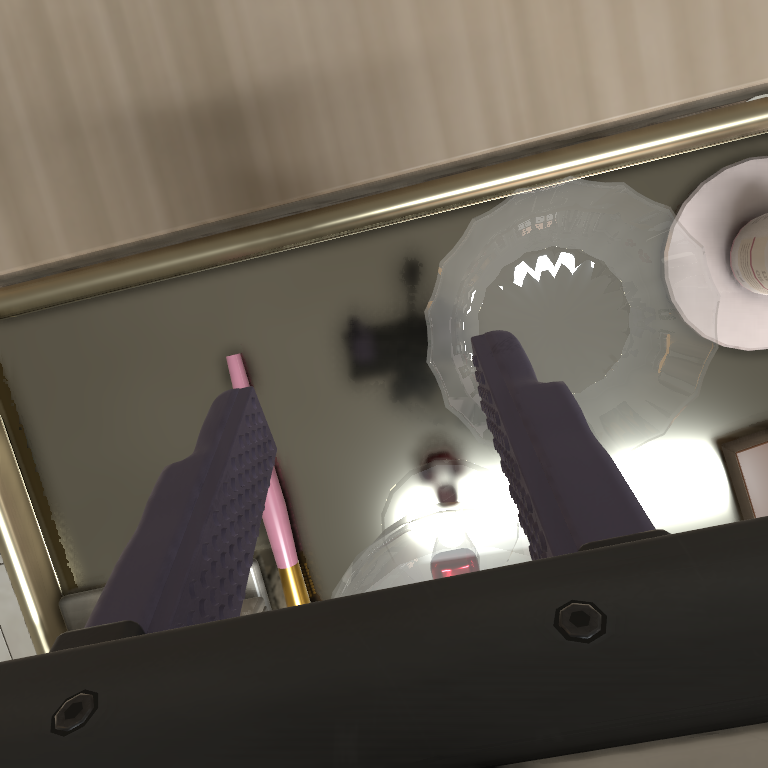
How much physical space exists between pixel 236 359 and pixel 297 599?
12.5 centimetres

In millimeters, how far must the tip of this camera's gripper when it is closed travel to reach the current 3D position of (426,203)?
142

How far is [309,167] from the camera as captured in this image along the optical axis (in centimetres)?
25.9

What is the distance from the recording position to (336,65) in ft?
0.826

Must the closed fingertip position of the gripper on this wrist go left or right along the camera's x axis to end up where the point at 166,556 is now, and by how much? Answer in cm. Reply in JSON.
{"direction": "left", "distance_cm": 3.2}

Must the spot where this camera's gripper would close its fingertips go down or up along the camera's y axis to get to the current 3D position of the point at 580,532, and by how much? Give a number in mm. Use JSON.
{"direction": "down", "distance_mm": 17}

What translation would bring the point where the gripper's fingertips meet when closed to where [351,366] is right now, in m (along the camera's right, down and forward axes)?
(-0.012, -0.011, 0.147)

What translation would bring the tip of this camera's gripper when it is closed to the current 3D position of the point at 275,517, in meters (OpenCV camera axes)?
(-0.050, 0.064, 0.149)

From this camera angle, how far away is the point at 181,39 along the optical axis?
253mm

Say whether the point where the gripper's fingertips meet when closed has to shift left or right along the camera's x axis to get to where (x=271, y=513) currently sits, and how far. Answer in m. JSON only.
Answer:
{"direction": "left", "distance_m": 0.052}

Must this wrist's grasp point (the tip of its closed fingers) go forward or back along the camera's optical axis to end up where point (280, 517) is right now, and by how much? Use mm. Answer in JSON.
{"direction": "forward", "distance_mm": 150}

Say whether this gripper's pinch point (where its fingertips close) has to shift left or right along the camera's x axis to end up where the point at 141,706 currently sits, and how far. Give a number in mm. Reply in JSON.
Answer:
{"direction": "left", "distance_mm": 20}

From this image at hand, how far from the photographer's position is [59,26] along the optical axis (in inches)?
9.99

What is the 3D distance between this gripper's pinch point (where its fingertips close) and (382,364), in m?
0.147

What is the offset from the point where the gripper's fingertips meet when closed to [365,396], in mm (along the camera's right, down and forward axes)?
(-6, 3, 149)

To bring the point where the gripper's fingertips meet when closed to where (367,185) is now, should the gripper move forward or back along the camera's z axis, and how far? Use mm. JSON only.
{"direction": "forward", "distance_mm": 113}

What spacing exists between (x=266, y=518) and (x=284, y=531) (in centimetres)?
1.1

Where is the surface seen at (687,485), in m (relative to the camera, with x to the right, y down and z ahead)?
(0.151, 0.051, 0.303)

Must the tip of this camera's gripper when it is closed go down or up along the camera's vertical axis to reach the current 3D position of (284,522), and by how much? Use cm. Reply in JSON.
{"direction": "down", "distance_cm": 6.7}
